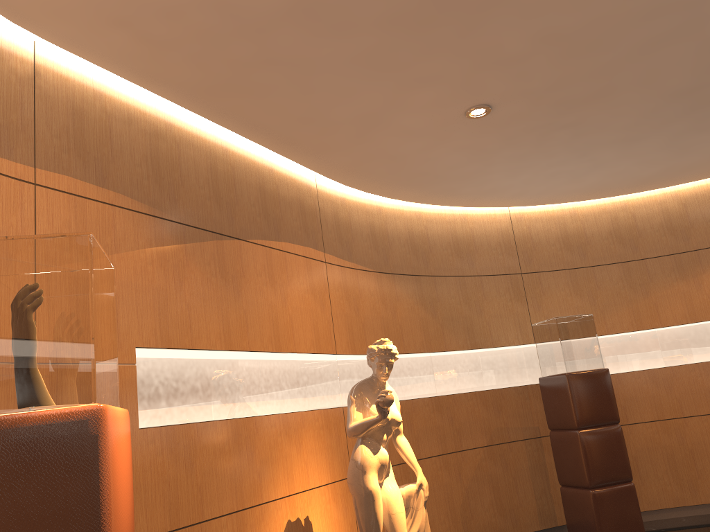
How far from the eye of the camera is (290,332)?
433cm

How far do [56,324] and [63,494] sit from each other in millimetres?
457

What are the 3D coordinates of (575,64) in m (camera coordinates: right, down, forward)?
(1.37, -1.25, 3.83)

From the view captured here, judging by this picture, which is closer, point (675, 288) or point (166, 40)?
point (166, 40)

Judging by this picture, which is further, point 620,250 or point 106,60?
point 620,250

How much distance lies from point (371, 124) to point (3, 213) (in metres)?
2.41

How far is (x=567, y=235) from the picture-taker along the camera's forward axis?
669 cm

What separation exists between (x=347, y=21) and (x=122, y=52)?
1.15 meters

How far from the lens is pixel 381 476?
381 centimetres

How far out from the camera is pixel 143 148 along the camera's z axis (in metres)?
3.50

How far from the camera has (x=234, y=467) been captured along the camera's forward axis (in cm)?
355

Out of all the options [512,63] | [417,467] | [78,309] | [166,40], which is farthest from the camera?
[417,467]

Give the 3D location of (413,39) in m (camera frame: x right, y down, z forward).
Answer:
(0.32, -1.23, 3.35)

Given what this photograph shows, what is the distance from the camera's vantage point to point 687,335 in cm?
635

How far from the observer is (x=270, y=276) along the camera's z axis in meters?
4.28

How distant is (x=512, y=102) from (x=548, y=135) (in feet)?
2.55

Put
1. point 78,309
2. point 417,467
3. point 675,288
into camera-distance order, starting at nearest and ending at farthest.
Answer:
point 78,309 < point 417,467 < point 675,288

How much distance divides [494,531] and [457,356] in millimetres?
1608

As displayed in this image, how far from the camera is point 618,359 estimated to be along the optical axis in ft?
21.0

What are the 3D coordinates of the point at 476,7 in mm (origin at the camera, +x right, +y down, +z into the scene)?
(621, -1322, 3140)

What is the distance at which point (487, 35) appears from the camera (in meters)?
3.40

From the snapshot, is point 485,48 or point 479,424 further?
point 479,424

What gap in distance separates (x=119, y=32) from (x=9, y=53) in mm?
508
